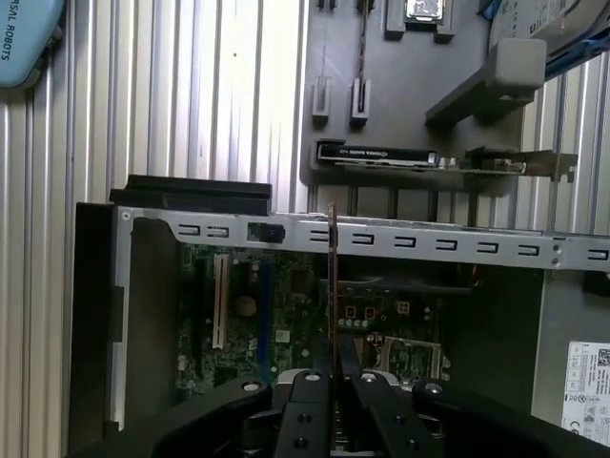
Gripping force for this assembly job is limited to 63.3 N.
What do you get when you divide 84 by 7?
Dividing 84 by 7 gives 12.

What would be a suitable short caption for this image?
Robot gripper over an open computer

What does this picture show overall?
A robot gripper is positioned above an open desktop computer case with a green circuit board inside, next to a grey holder with computer parts on a ridged metal surface.

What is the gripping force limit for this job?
63.3 N

Estimate depth: the spot at pixel (x=413, y=246). Round it. Don't use digits.
Twenty centimetres.

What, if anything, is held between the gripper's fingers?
The gripper is holding a thin, flat part seen edge-on, which looks like a small circuit board.

Okay, how far behind the case seen at (x=429, y=244) does the spot at pixel (x=192, y=176) sit? Round it. Don't use digits.
Seventeen centimetres.

